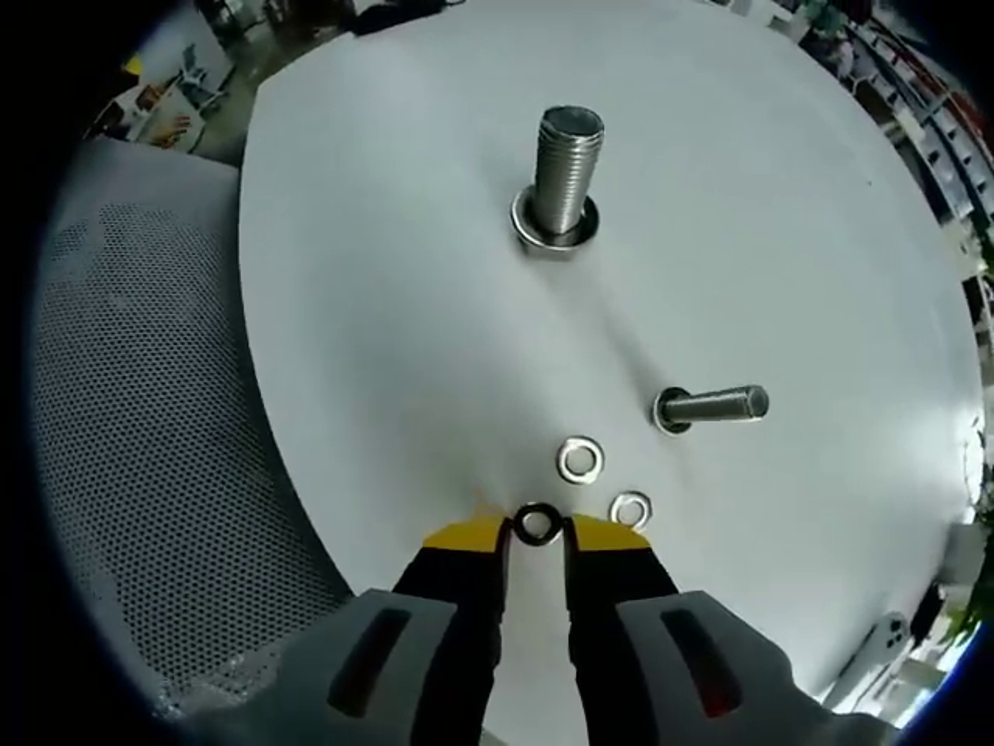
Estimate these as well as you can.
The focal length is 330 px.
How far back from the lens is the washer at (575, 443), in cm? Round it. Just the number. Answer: 13
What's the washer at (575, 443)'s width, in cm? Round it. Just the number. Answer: 2
